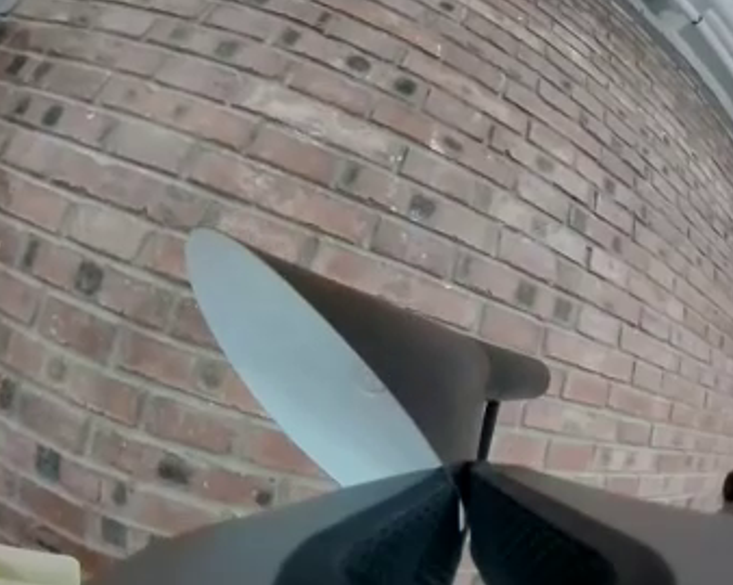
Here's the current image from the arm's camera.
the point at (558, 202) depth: 48.4 centimetres.
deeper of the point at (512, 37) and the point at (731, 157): The point at (731, 157).
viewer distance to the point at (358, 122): 43.5 centimetres.
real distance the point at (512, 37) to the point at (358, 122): 40.3 centimetres.
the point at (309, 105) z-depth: 42.5 centimetres.
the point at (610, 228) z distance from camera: 50.3 centimetres.
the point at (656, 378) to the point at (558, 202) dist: 43.2 centimetres.
